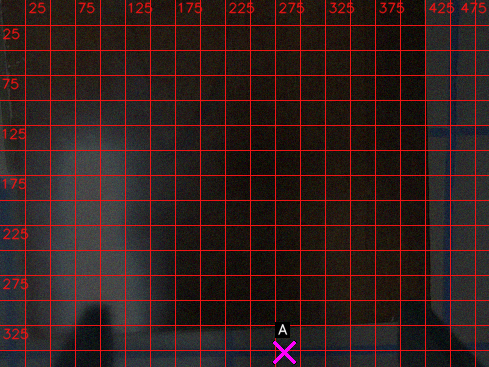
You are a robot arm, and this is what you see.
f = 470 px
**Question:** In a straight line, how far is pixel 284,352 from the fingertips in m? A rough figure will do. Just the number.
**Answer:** 0.41

